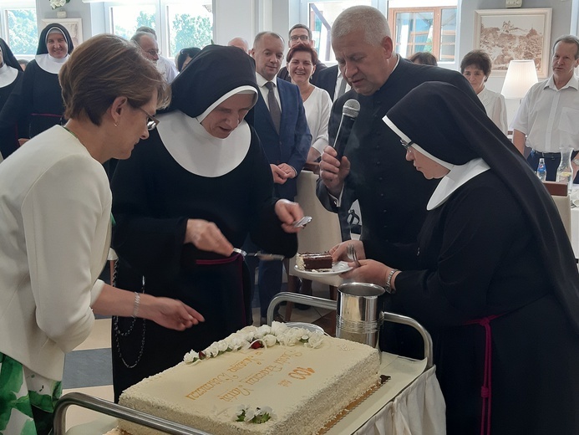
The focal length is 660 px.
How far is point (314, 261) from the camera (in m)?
2.471
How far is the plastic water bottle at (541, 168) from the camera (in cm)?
493.0
